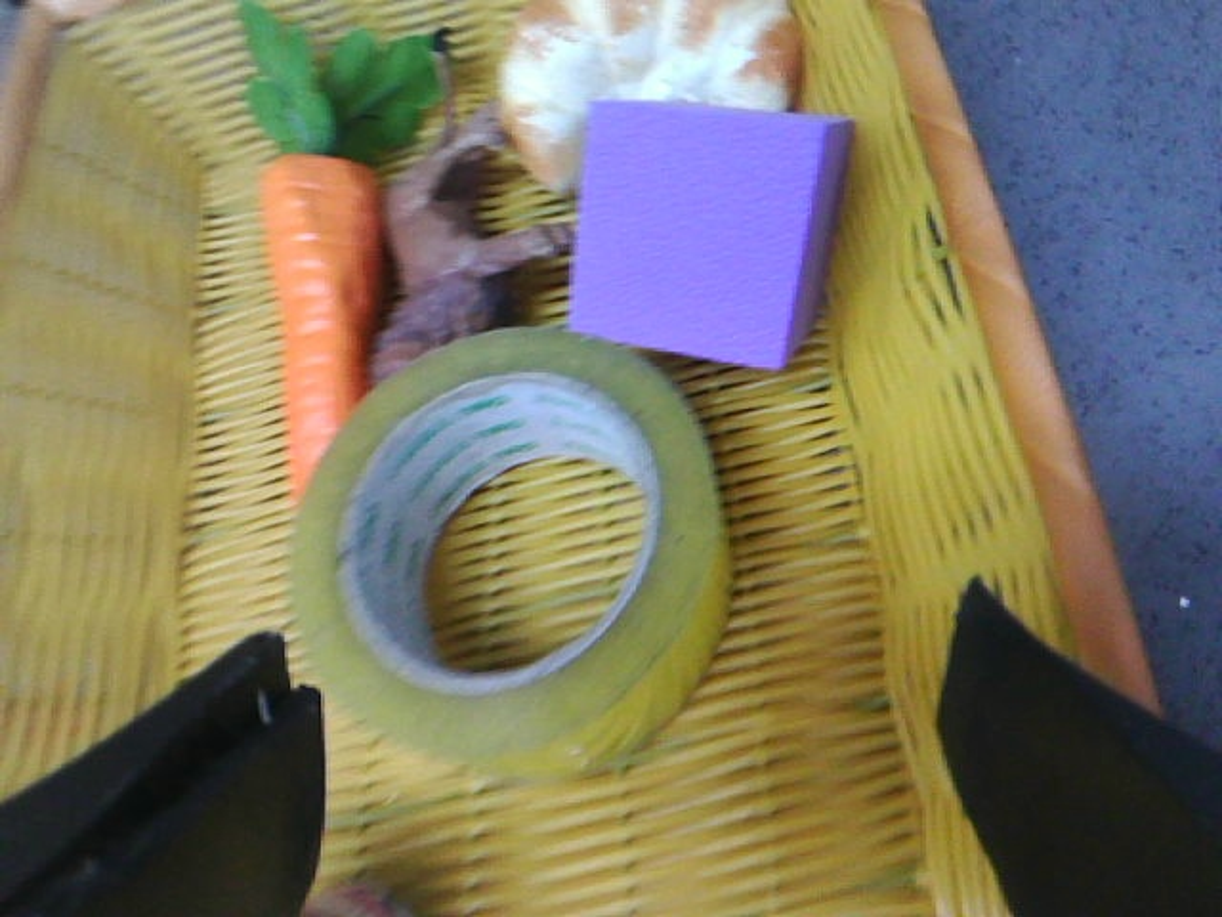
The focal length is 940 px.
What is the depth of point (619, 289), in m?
0.245
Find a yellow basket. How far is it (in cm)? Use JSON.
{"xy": [955, 325], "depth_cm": 22.3}
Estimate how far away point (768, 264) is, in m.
0.233
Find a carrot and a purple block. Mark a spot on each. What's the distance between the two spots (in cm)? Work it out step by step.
Carrot: at (321, 287), depth ≈ 29.8 cm
Purple block: at (707, 230), depth ≈ 23.8 cm
Gap across the image ≈ 11.6 cm
Depth gap = 29.8 - 23.8 = 6.0 cm
Distance = √(gap across the image² + depth gap²) = √(11.6² + 6.0²) = 13.1 cm
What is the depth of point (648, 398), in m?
0.242
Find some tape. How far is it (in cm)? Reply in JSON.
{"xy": [512, 545], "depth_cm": 28.9}
